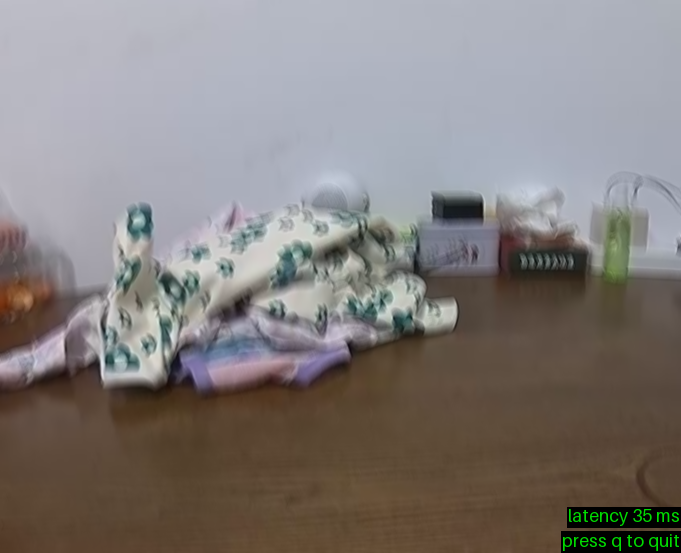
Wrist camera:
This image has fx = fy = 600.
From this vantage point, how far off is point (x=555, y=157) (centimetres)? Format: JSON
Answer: {"result_cm": 79}
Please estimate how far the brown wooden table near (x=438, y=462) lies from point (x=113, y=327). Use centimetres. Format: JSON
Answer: {"result_cm": 26}
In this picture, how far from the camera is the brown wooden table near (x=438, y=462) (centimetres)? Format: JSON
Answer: {"result_cm": 30}
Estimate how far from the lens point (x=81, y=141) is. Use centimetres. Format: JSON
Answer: {"result_cm": 83}
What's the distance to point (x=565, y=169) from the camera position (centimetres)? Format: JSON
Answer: {"result_cm": 79}
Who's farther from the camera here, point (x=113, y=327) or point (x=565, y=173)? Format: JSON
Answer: {"result": "point (x=565, y=173)"}
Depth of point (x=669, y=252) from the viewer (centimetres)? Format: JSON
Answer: {"result_cm": 74}
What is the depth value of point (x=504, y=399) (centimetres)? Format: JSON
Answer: {"result_cm": 38}
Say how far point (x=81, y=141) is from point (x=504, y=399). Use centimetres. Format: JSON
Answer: {"result_cm": 73}
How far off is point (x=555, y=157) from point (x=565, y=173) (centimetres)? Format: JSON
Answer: {"result_cm": 3}
